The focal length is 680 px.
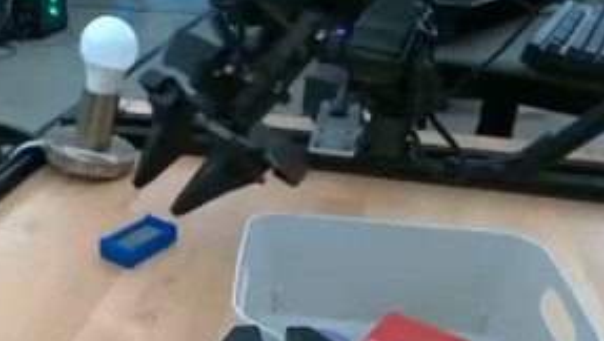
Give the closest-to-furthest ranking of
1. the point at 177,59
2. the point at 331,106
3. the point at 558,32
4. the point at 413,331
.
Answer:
the point at 413,331, the point at 177,59, the point at 331,106, the point at 558,32

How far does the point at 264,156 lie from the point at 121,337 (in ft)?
0.605

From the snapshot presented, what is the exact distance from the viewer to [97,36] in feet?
2.171

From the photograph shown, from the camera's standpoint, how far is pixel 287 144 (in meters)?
0.547

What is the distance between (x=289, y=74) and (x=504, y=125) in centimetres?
52.7

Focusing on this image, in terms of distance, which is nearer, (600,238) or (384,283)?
(384,283)

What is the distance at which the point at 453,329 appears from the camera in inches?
19.53

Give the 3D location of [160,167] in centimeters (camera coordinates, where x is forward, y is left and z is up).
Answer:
(59.8, 12.6, 0.3)

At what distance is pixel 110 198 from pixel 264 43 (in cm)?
21.6

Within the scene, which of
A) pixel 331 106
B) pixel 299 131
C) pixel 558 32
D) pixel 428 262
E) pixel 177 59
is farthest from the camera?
pixel 558 32

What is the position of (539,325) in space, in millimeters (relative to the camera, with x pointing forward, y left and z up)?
(440, -146, -97)

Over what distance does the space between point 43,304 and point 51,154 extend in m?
0.244

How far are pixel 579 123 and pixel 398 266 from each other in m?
0.340

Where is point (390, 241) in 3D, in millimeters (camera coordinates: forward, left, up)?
(477, -59, -49)

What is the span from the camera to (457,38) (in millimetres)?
1078

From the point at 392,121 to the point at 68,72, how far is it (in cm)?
362.5

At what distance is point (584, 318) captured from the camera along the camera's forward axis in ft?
1.277

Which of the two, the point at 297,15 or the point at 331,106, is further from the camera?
the point at 331,106

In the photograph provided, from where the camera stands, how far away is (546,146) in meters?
0.741

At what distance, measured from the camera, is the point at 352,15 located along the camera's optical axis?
61.5cm

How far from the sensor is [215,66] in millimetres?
549

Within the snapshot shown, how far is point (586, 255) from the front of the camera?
628 millimetres

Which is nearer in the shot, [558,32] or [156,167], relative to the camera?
[156,167]
